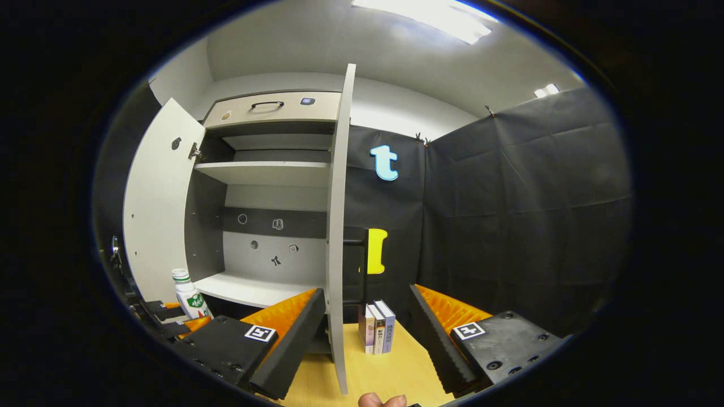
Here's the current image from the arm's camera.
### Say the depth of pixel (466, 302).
78.3 cm or so.

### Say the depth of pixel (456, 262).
94.1 cm or so.

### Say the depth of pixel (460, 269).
89.7 cm or so.

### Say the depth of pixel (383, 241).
119.3 cm or so.

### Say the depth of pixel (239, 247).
62.5 cm or so.

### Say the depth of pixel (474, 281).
77.8 cm or so.

